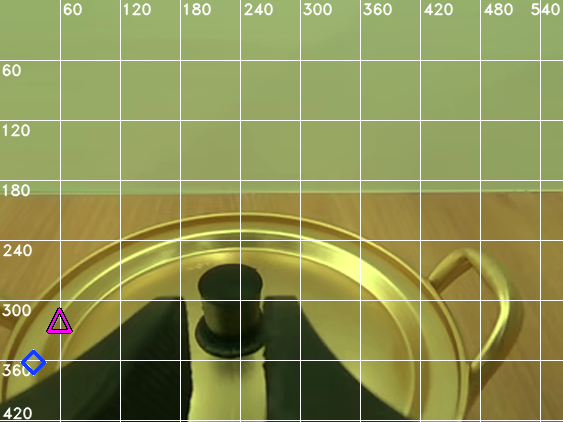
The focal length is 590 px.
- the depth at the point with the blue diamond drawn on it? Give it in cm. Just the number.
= 22.2
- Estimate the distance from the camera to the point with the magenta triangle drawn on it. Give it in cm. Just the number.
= 24.0
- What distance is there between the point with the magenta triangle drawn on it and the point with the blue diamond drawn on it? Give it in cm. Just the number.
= 2.2
